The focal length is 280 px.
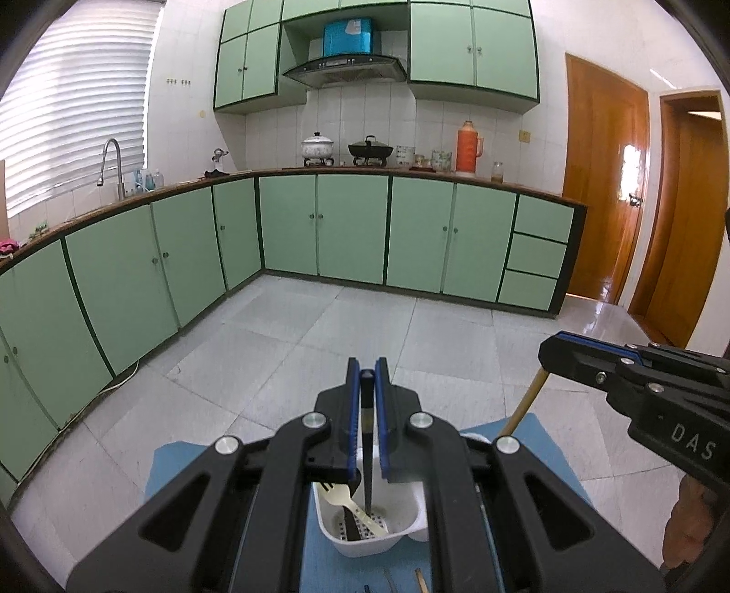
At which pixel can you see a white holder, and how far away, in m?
(397, 536), 0.143 m

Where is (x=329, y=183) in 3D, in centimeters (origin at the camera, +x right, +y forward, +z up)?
(-23.0, 160.7, 71.4)

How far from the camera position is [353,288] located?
1.891 metres

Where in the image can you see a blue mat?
[548, 461]

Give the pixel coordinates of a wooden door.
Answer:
(602,192)

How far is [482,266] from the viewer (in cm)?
156.8

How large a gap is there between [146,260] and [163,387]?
0.586 m

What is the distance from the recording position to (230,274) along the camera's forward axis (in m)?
1.675

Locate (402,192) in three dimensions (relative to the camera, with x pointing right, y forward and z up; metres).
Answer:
(0.202, 1.511, 0.612)

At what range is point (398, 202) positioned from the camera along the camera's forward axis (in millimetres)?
1549

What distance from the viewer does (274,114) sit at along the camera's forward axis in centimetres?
197.8

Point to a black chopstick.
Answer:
[367,461]

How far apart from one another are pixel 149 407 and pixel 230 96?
2.138 metres

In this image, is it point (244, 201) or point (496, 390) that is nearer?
point (496, 390)

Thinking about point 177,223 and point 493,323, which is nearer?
point 177,223

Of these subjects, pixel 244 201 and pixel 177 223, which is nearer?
pixel 177 223

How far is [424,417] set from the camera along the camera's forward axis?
0.079 meters

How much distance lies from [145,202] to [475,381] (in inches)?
67.02

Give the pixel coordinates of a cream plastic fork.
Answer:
(354,504)

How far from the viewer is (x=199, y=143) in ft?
5.367

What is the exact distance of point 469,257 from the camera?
1571 mm

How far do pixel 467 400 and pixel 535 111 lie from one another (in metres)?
2.014
